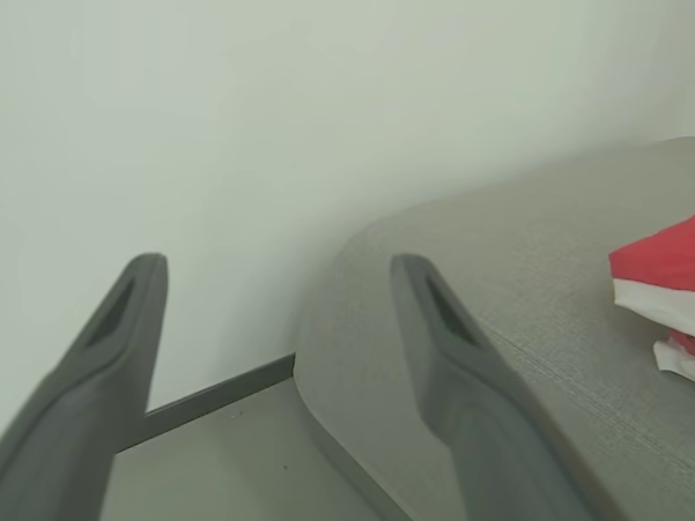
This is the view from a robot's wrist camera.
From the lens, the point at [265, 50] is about 49 cm away.
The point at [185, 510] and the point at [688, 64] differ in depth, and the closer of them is the point at [185, 510].
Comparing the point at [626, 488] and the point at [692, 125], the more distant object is the point at [692, 125].
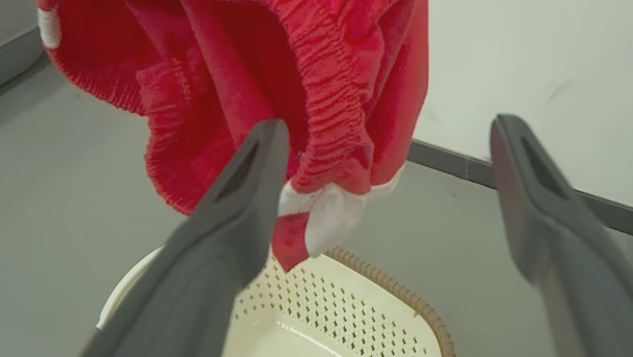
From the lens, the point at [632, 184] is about 55 cm away.
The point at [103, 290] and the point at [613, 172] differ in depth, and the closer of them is the point at [613, 172].
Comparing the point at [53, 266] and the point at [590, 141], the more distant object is the point at [53, 266].
